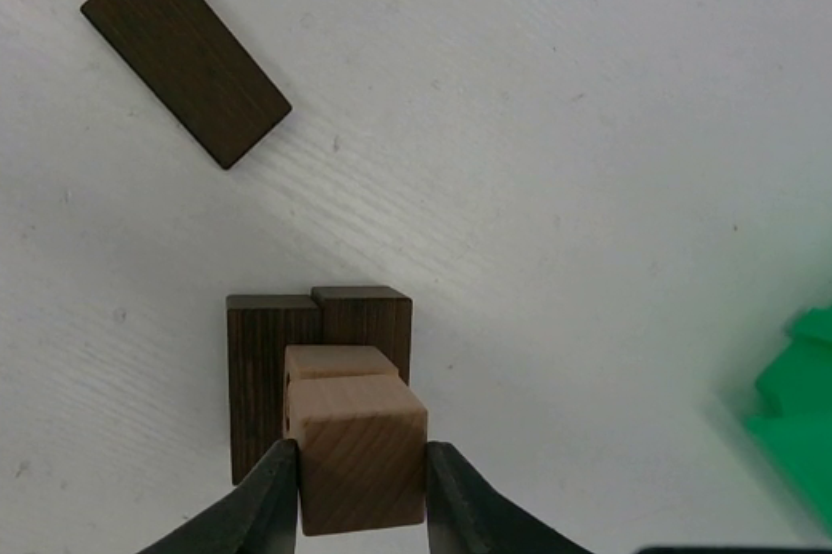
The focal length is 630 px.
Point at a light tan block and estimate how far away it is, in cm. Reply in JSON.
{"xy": [357, 450], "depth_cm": 13.9}
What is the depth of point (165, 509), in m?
0.234
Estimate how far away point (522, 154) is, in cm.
23.1
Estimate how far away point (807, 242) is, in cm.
26.6
